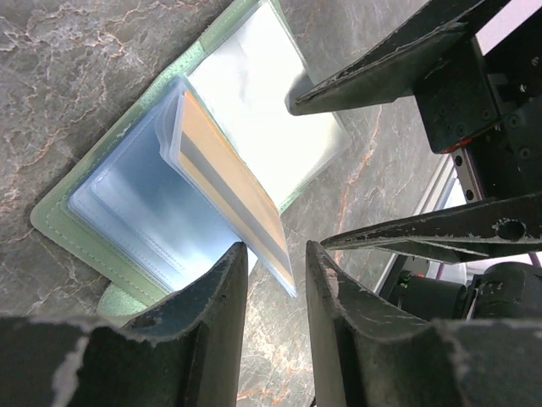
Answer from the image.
Need depth of the surface at (533, 311) from the camera.
A: 28 centimeters
B: 70 centimeters
C: 45 centimeters
Answer:
A: 28 centimeters
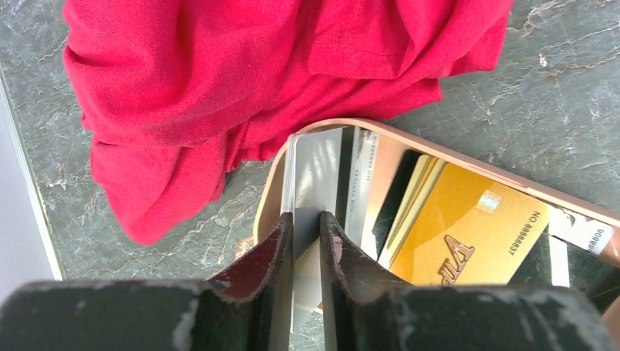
Need depth of the surface at (64, 302) from the camera.
A: 3 centimeters
B: 12 centimeters
C: 2 centimeters
D: 6 centimeters
Answer:
A: 3 centimeters
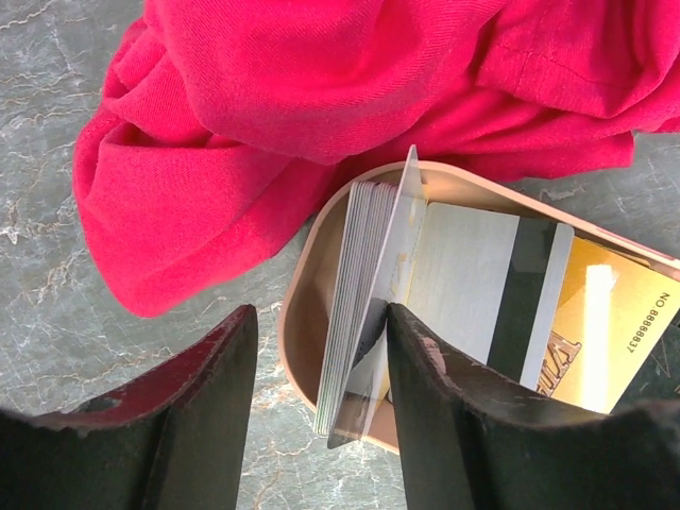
Need depth of the surface at (68, 197) from the camera.
A: 11 centimeters
B: 6 centimeters
C: 21 centimeters
Answer:
C: 21 centimeters
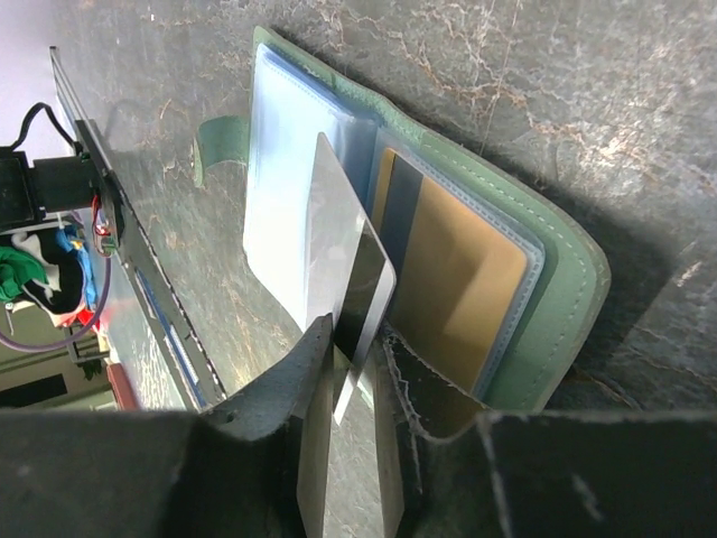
Need depth of the surface at (155, 20) from the camera.
A: 21 centimeters
B: 29 centimeters
Answer:
B: 29 centimeters
